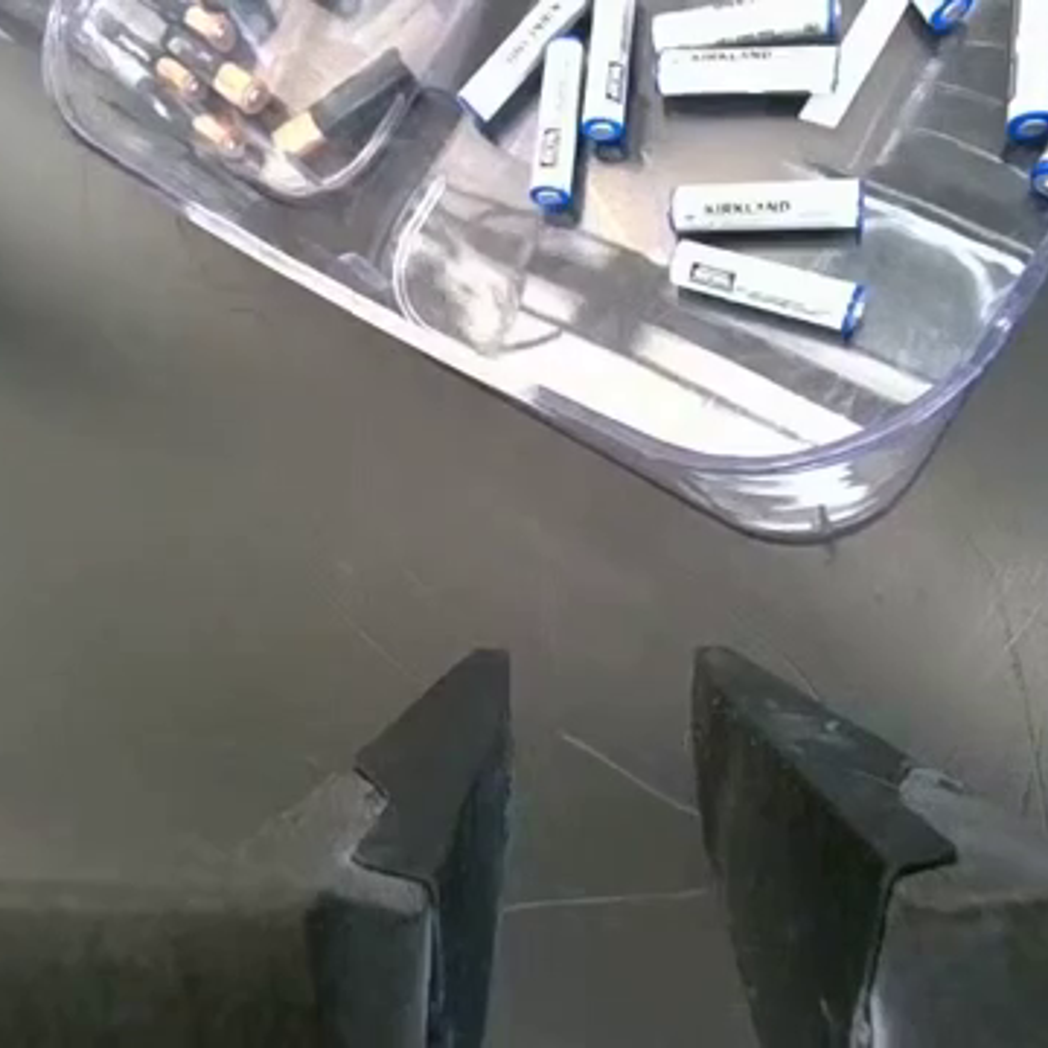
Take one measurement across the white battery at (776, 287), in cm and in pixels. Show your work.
Physical size ≈ 4.4 cm
Endpoints: (675, 258), (862, 313)
Size in the image = √((862 - 675)² + (313 - 258)²) = 195 px
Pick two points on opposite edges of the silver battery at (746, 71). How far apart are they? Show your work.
Physical size ≈ 4.2 cm
Endpoints: (658, 74), (836, 68)
Size in the image = √((836 - 658)² + (74 - 68)²) = 178 px
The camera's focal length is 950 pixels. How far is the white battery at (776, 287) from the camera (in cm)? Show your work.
Depth = focal length × physical size / size in the image = 950 × 4.4 / 195 = 21.4 cm
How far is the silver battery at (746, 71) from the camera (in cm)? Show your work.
Depth = focal length × physical size / size in the image = 950 × 4.2 / 178 = 22.4 cm
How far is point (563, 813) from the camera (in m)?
0.219
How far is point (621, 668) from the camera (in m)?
0.220
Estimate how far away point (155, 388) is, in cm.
28.6
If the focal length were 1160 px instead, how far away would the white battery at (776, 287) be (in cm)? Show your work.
Depth = focal length × physical size / size in the image = 1160 × 4.4 / 195 = 26.2 cm
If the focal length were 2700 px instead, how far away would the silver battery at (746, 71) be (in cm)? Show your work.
Depth = focal length × physical size / size in the image = 2700 × 4.2 / 178 = 63.7 cm
